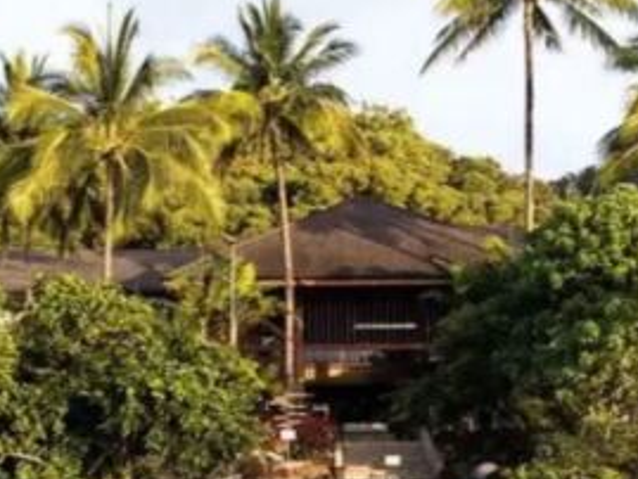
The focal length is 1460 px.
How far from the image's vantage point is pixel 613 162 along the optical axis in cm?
3436

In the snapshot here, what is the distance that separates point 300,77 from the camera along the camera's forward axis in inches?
1474

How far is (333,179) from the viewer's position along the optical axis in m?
54.1

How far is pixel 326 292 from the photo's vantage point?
3838cm

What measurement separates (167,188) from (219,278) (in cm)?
484

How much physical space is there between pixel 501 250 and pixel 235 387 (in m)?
9.95

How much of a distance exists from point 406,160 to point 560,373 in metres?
36.0

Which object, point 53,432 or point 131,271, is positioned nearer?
point 53,432

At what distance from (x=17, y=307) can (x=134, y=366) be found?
6.61m

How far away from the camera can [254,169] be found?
53878mm

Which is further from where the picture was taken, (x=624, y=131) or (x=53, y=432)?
(x=624, y=131)

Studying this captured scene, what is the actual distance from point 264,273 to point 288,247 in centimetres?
147

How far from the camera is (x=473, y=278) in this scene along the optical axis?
1122 inches

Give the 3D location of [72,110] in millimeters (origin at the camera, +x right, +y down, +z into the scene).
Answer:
(-5239, -2743, 31551)

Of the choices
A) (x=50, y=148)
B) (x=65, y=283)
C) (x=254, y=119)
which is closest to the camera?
(x=65, y=283)

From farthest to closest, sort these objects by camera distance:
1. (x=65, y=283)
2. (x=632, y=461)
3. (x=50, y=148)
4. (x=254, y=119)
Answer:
(x=254, y=119), (x=50, y=148), (x=65, y=283), (x=632, y=461)

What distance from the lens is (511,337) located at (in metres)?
24.7

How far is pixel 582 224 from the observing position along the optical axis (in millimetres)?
24319

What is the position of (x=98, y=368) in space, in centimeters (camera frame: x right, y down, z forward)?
(-303, 178, 2022)

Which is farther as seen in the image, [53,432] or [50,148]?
[50,148]

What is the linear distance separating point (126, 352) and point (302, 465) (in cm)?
1442

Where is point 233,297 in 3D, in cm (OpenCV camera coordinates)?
(-195, 133, 3347)

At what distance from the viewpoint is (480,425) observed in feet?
92.2
